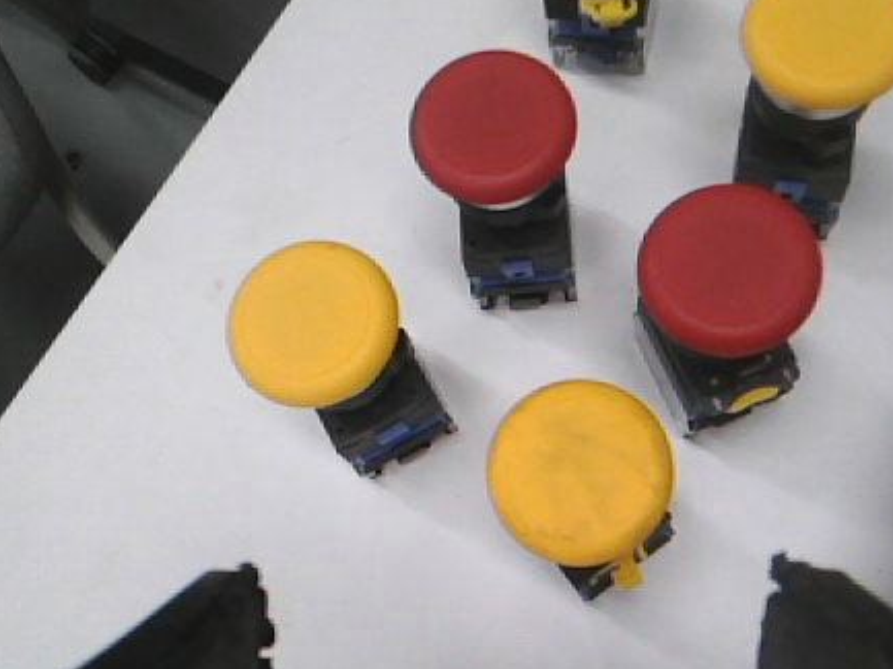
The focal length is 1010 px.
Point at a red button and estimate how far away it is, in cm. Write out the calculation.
Location: (495, 112)
Edge pixels: (436, 185), (550, 71)
Apparent size = sqrt((550 - 436)**2 + (185 - 71)**2) = 161 px
True size ~ 3.7 cm
Depth = focal length * true size / apparent size = 1010 * 3.7 / 161 = 23.2 cm
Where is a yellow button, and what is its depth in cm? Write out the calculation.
Location: (312, 329)
Edge pixels: (229, 324), (397, 324)
Apparent size = 397 - 229 = 168 px
True size ~ 3.7 cm
Depth = focal length * true size / apparent size = 1010 * 3.7 / 168 = 22.2 cm
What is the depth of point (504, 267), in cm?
26.6
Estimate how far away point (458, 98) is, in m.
0.23
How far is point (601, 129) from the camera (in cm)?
30.9
